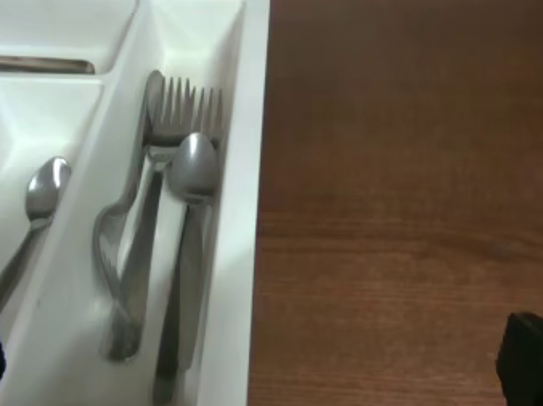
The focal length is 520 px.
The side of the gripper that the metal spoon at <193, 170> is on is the left.
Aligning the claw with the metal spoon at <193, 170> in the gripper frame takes 31 mm left and 70 mm down.
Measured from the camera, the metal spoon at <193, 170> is 308 mm away.
